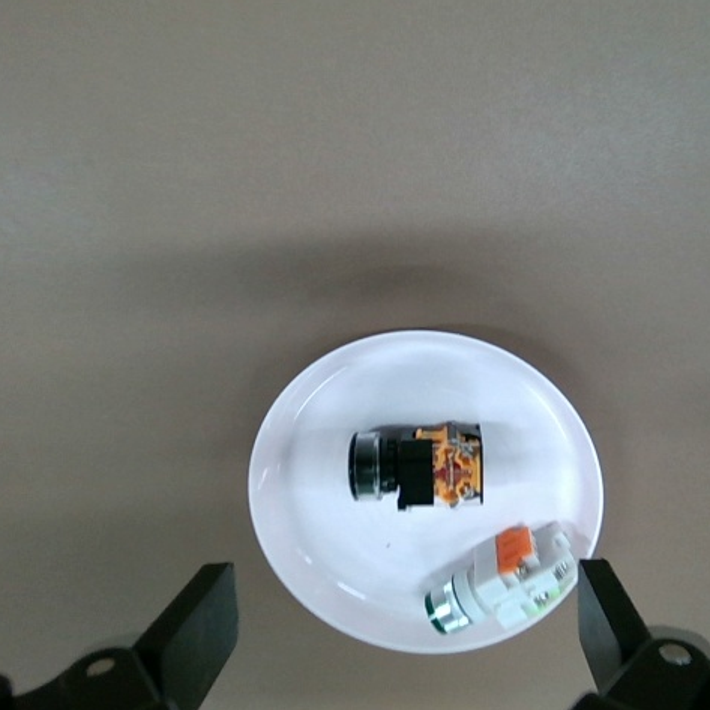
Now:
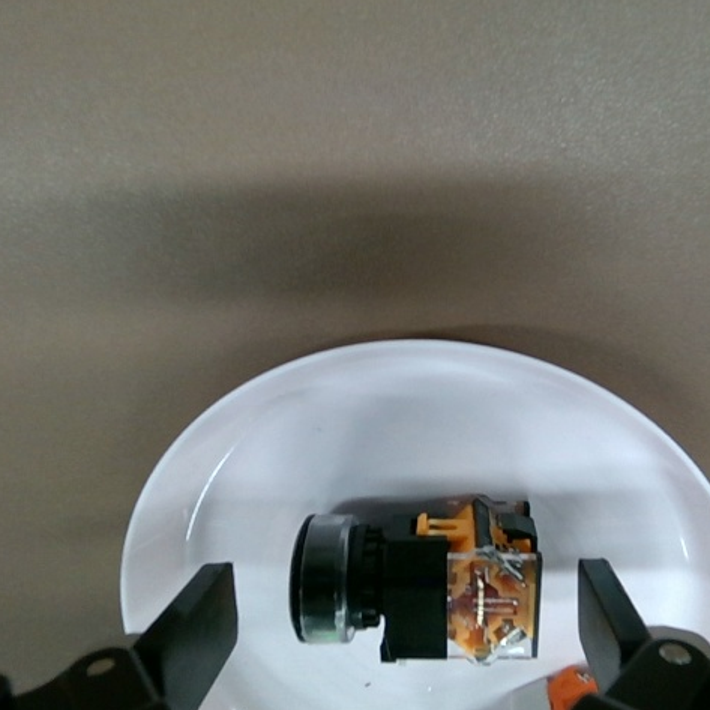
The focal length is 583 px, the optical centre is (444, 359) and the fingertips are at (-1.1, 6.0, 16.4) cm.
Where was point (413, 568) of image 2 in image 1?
[414, 454]
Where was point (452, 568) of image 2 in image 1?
[435, 452]
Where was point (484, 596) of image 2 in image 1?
[453, 469]
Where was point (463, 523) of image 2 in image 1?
[441, 432]
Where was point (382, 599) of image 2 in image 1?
[398, 471]
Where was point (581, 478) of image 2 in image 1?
[510, 411]
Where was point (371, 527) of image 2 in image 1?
[390, 439]
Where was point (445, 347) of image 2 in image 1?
[431, 335]
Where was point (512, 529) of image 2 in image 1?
[468, 433]
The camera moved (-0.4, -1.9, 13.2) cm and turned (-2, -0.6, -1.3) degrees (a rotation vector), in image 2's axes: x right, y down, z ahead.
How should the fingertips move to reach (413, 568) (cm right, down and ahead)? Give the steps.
Match in image 1: (414, 454)
Lens distortion: small
With the camera's turn undone = (414, 454) rotated by (2, 0.6, 1.3) degrees = (418, 433)
Shift in y = 433 - 568 = -135 px
Pixels from centre = 433 - 359 = 74 px
Depth = (focal length · move down - pixels from centre · move ahead) / shift = (583 · (-1.9) - 74 · 13.2) / (-135) = (-1107.7 - 976.8) / (-135) = -2084.5 / (-135) = 15.4 cm
Right of the camera = (x - centre x) · depth / focal length = (413 - 444) · 15.4 / 583 = -0.8 cm
Down from the camera = (y - centre y) · depth / focal length = (568 - 359) · 15.4 / 583 = 5.5 cm
Offset = (right, down, depth) - fingertips = (-0.8, 5.5, 15.4) - (-1.1, 6.0, 16.4) = (0.3, -0.5, -1.0) cm
Between the fingers? yes
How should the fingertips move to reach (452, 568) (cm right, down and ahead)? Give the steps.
Match in image 1: (435, 452)
Lens distortion: small
With the camera's turn undone = (435, 452) rotated by (2, 0.6, 1.3) degrees = (439, 431)
Shift in y = 431 - 568 = -137 px
Pixels from centre = 431 - 359 = 72 px
Depth = (focal length · move down - pixels from centre · move ahead) / shift = (583 · (-1.9) - 72 · 13.2) / (-137) = (-1107.7 - 950.4) / (-137) = -2058.1 / (-137) = 15.0 cm
Right of the camera = (x - centre x) · depth / focal length = (452 - 444) · 15.0 / 583 = 0.2 cm
Down from the camera = (y - centre y) · depth / focal length = (568 - 359) · 15.0 / 583 = 5.4 cm
Offset = (right, down, depth) - fingertips = (0.2, 5.4, 15.0) - (-1.1, 6.0, 16.4) = (1.3, -0.6, -1.4) cm
Between the fingers? yes
